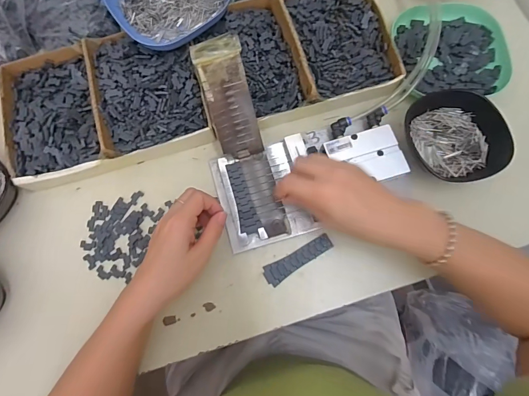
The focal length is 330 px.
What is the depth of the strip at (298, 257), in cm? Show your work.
Opposite edges: (265, 279), (329, 237)
Physical size: about 8.9 cm
Size in pixels = sqrt((329 - 265)^2 + (279 - 237)^2) = 77 px
Depth = focal length * physical size / size in pixels = 330 * 8.9 / 77 = 38.1 cm
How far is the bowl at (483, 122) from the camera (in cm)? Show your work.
Opposite edges: (405, 137), (512, 138)
Physical size: about 12.6 cm
Size in pixels = sqrt((512 - 405)^2 + (138 - 137)^2) = 107 px
Depth = focal length * physical size / size in pixels = 330 * 12.6 / 107 = 38.9 cm
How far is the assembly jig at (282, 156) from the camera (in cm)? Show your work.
Opposite edges: (222, 207), (401, 152)
Physical size: about 22.1 cm
Size in pixels = sqrt((401 - 222)^2 + (207 - 152)^2) = 187 px
Depth = focal length * physical size / size in pixels = 330 * 22.1 / 187 = 39.0 cm
